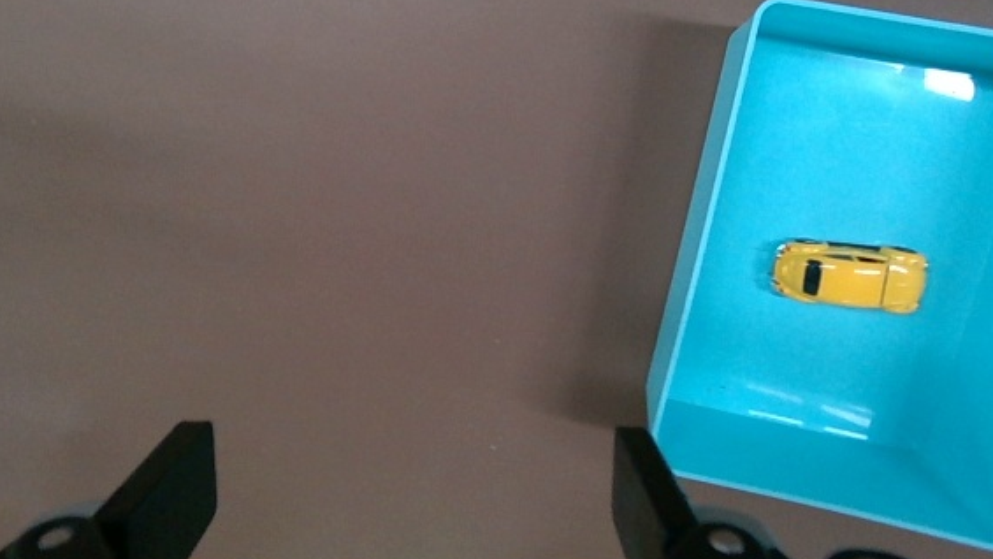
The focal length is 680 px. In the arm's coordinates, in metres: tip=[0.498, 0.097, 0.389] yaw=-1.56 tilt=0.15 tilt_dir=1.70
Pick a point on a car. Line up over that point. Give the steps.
Car: at (848, 276)
Spot straight below the gripper: (519, 203)
Error right in the picture ≈ 0.242 m
Error up in the picture ≈ -0.047 m
Picture right, in the arm's axes = (cos(yaw), sin(yaw)) = (cos(-1.56), sin(-1.56)) = (0.011, -1.000)
Picture up, in the arm's axes = (-sin(yaw), cos(yaw)) = (1.000, 0.011)
Move = error right * picture right + error up * picture up = 0.242 * (0.011, -1.000) + (-0.047) * (1.000, 0.011) = (-0.044, -0.243) m
Goal = tip + move = (0.498, 0.097) + (-0.044, -0.243) = (0.454, -0.146) m
Distance to move = sqrt((-0.044)^2 + (-0.243)^2) = 0.247 m
Lined up before moving (within 0.02 m)? 0.247 >= 0.02, so no
